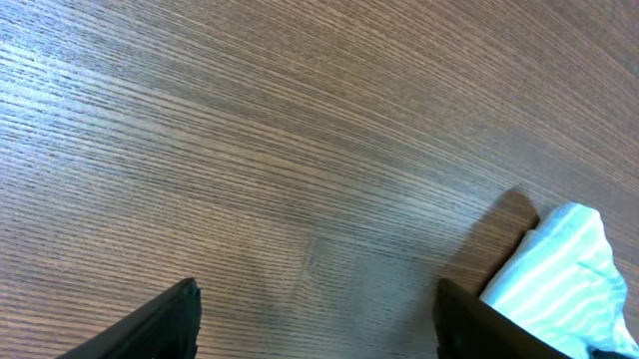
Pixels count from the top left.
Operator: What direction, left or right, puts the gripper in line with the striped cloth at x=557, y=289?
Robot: right
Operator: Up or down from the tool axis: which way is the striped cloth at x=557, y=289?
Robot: down
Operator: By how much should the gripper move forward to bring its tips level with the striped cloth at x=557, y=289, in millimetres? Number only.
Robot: 74
